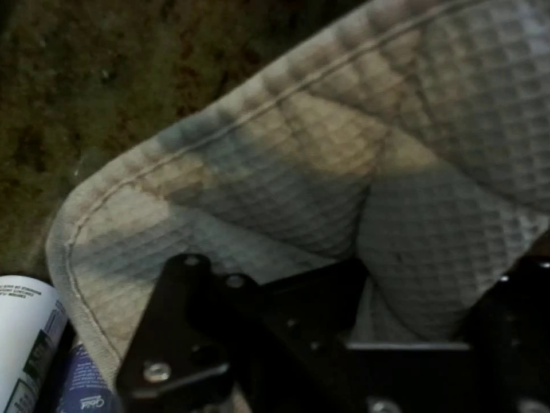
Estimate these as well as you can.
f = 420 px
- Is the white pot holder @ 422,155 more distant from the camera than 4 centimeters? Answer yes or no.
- yes
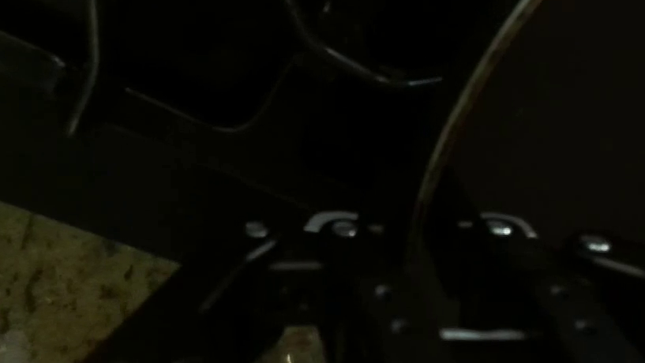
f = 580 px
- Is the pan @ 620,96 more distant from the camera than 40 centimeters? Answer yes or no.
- no
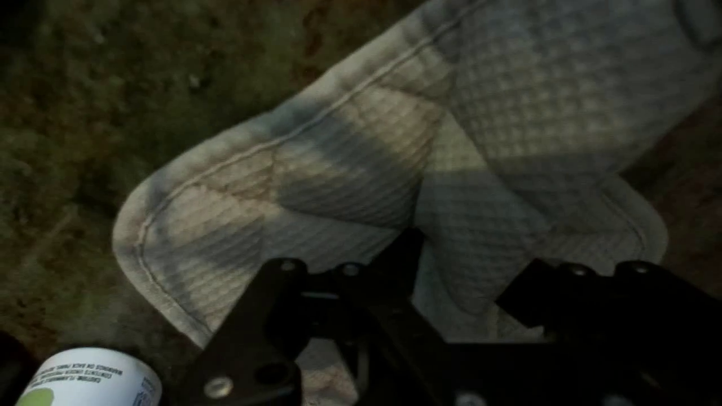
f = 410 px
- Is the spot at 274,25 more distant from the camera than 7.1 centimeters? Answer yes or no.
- yes
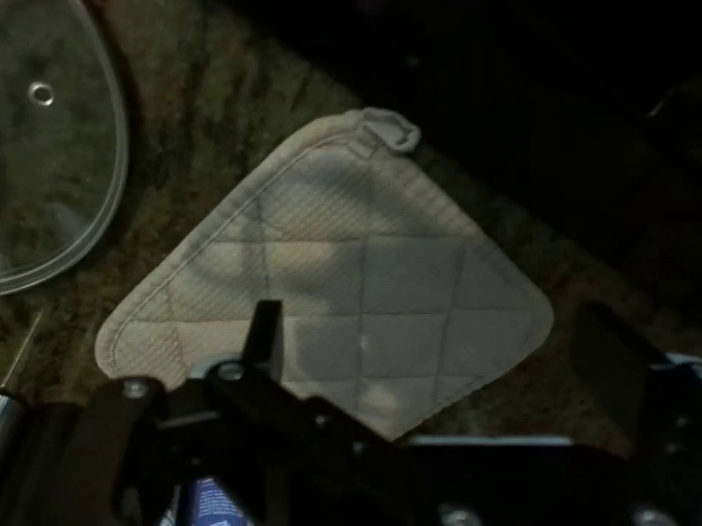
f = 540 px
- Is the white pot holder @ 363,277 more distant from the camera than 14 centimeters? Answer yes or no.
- yes
